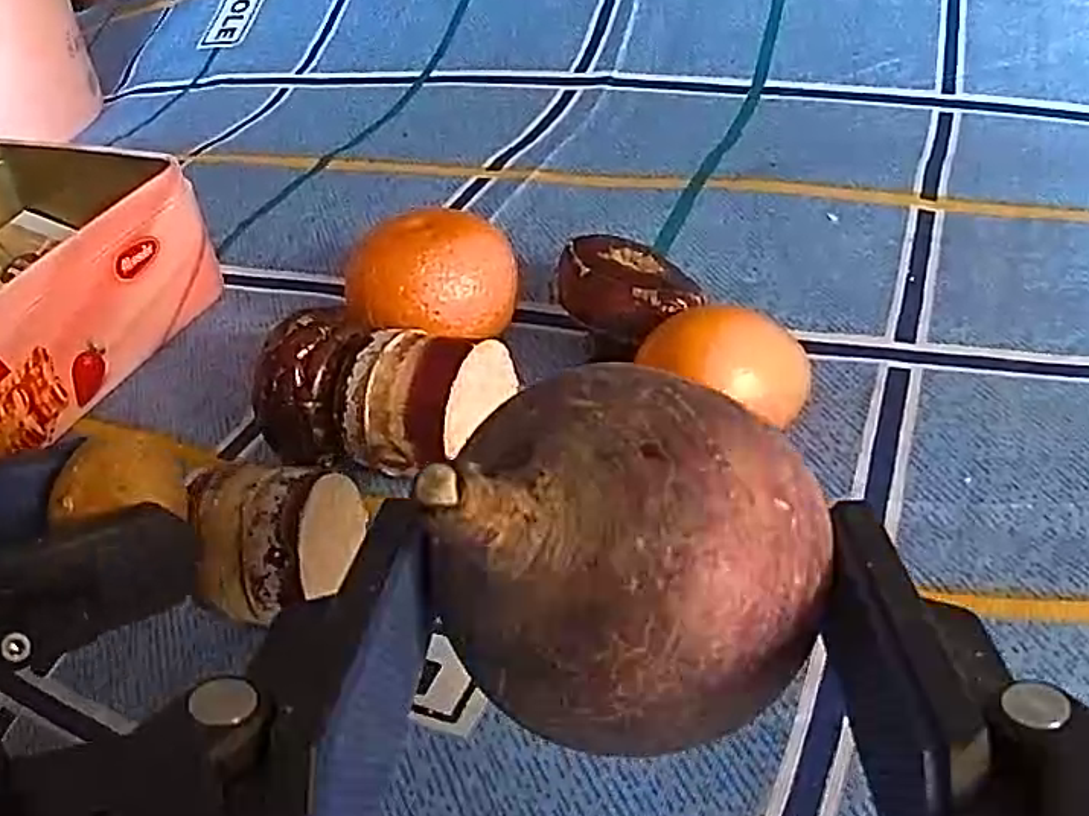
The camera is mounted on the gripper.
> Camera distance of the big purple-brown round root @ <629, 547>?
Approximately 9.1 centimeters.
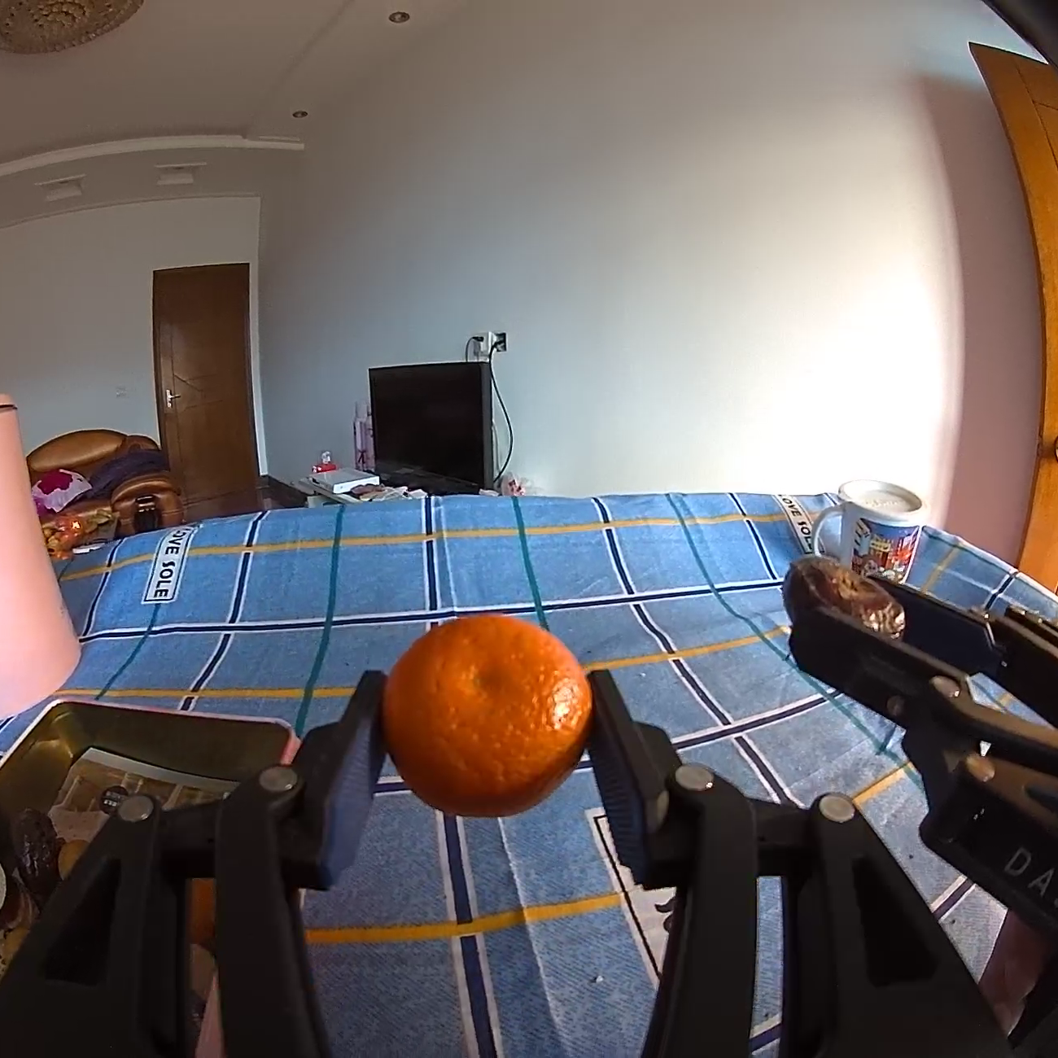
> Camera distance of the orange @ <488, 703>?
Approximately 9.3 centimeters.
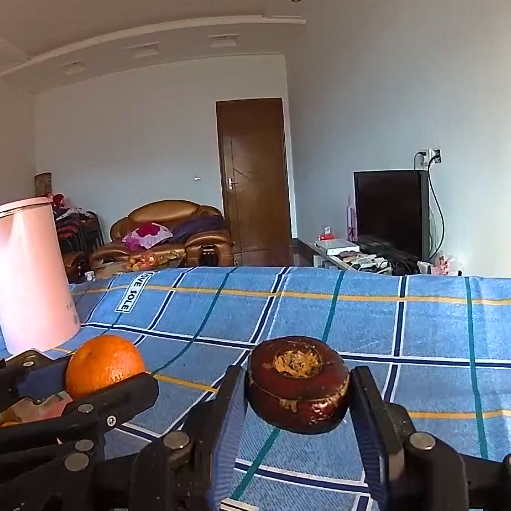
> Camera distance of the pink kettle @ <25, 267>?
Approximately 35.4 centimeters.
